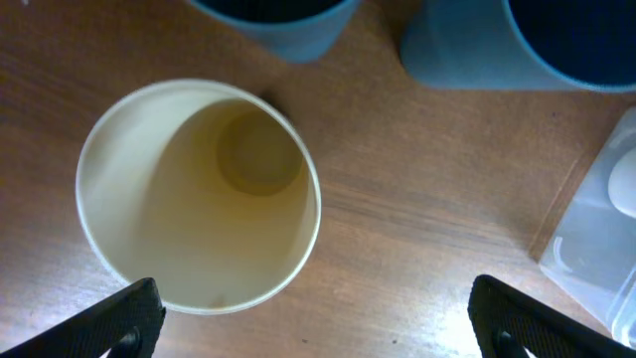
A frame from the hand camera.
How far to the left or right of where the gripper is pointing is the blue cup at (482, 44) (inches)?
It's 2.7 inches to the right.
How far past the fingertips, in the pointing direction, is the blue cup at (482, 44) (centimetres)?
I'd say 7.5 centimetres.
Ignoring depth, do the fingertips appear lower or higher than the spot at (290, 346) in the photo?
In the photo, the fingertips appear higher than the spot at (290, 346).
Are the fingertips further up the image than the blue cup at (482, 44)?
No.
